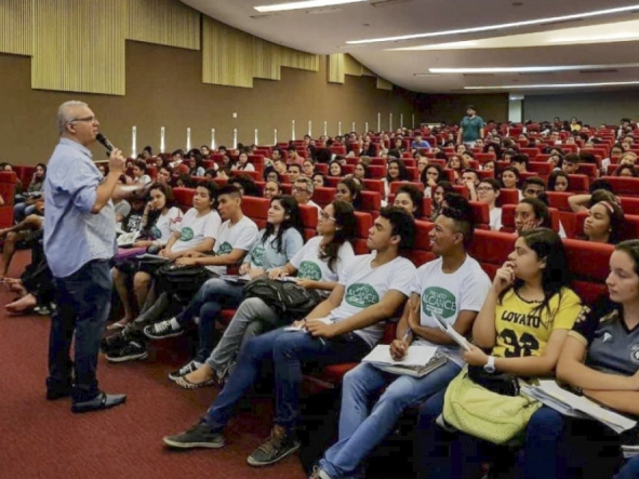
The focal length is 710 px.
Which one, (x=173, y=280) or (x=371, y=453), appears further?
(x=173, y=280)

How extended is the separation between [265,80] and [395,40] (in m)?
3.22

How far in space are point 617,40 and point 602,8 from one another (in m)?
4.85

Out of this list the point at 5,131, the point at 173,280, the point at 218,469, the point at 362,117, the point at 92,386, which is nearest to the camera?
the point at 218,469

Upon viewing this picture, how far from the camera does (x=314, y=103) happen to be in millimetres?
19329

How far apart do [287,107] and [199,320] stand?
14732 mm

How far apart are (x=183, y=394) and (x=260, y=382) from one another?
0.39 meters

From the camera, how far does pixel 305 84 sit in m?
18.8

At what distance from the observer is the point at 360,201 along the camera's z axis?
5.23 m

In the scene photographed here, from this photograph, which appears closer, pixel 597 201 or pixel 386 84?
pixel 597 201

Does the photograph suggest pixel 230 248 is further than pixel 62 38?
No

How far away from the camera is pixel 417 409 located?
8.19 feet

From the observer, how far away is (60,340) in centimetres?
331

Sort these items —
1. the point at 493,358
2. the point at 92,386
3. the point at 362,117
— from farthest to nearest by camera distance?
1. the point at 362,117
2. the point at 92,386
3. the point at 493,358

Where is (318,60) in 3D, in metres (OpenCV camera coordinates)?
(-0.03, -4.86, 19.23)

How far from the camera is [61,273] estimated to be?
3116mm

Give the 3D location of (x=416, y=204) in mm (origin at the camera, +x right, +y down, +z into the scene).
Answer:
(600, -213, 4378)

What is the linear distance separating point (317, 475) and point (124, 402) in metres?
1.31

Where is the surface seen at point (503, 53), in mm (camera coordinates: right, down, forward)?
(4718, -4774, 18224)

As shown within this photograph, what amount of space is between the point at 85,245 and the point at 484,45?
16599mm

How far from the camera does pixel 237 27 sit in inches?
591

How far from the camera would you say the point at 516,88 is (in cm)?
2402

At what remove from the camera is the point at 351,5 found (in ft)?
39.7
